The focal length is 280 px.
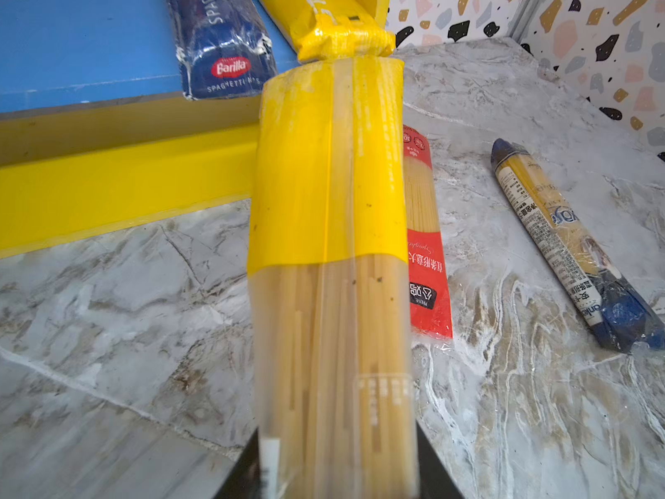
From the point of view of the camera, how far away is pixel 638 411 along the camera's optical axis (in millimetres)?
256

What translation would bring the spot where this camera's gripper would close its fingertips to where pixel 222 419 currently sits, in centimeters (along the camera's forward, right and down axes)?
(14.3, -9.5, 8.0)

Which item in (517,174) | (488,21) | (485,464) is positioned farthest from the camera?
(488,21)

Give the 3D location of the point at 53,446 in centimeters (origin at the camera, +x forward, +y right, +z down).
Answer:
(21.9, -21.7, 14.3)

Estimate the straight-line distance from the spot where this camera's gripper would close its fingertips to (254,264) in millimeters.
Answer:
58

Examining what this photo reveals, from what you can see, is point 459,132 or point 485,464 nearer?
point 485,464

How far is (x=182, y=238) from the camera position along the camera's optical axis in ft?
1.06

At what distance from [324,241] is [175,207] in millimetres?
303

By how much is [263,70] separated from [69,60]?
15.8cm

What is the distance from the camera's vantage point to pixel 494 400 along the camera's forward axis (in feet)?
0.83

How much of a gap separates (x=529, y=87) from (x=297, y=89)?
617mm

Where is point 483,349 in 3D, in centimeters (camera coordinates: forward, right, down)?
(27.8, 15.6, 9.6)

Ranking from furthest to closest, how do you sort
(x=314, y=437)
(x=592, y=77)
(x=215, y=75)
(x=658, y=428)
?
(x=592, y=77) → (x=658, y=428) → (x=215, y=75) → (x=314, y=437)

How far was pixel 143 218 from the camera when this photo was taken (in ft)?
1.07

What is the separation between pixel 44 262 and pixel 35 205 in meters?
0.06

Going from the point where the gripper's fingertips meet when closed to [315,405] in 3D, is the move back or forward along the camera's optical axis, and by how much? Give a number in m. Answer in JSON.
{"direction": "back", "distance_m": 0.023}

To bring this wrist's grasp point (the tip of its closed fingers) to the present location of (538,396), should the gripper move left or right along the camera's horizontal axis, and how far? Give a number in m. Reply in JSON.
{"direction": "right", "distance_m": 0.197}

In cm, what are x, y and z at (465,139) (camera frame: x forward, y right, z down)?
(45.2, 21.7, -16.5)

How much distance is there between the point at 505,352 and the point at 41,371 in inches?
16.94

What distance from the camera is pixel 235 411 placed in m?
0.24

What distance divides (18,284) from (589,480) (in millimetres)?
555

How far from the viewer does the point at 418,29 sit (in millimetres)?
615

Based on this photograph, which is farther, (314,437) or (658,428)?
(658,428)

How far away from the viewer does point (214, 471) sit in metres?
0.22

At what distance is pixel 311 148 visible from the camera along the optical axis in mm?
122

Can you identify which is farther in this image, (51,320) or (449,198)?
(449,198)

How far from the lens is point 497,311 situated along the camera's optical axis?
300 mm
